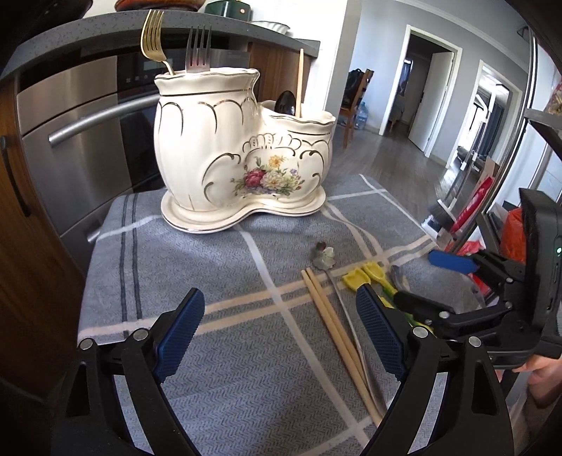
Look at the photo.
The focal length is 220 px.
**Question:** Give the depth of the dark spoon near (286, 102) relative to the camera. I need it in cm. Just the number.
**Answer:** 19.9

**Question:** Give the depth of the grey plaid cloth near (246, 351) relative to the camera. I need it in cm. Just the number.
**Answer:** 13.5

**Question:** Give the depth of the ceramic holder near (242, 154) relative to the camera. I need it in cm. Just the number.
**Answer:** 15.6

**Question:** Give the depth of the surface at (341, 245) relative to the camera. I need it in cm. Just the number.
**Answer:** 22.7

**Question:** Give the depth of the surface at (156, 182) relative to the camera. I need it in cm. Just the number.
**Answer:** 44.6

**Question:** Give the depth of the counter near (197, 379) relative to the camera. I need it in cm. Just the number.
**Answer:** 11.3

